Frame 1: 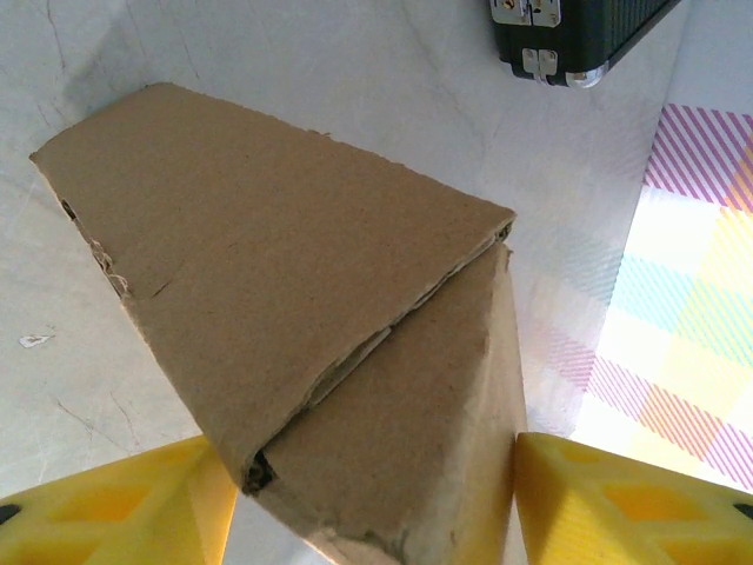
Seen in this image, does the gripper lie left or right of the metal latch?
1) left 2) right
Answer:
1)
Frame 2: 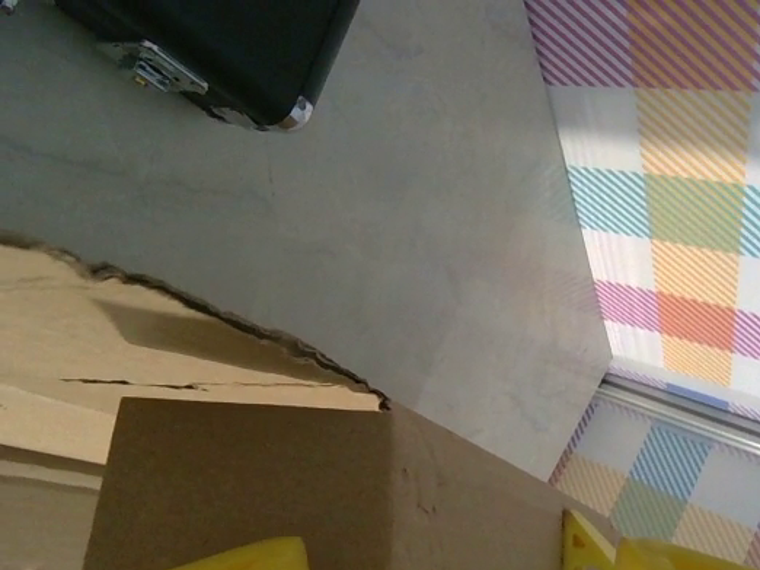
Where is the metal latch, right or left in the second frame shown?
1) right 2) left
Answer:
2)
